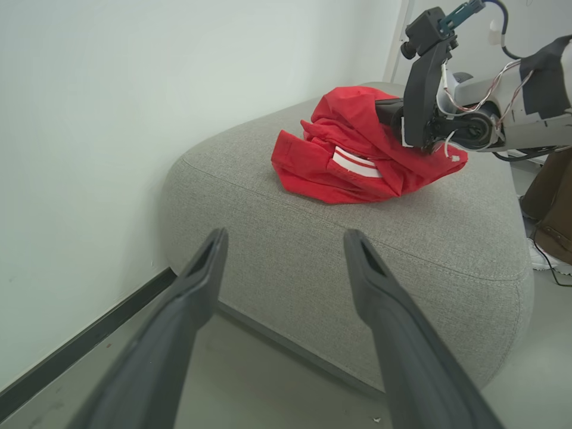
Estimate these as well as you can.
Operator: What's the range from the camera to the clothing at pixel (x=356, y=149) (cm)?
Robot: 34.9 centimeters
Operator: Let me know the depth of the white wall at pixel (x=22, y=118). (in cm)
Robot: 31.5 centimeters
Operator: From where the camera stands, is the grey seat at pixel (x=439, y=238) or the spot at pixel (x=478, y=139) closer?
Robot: the spot at pixel (x=478, y=139)
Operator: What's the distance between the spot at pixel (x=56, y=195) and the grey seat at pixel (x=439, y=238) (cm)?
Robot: 49.2 centimeters
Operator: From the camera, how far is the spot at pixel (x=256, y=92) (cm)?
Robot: 68.2 centimeters
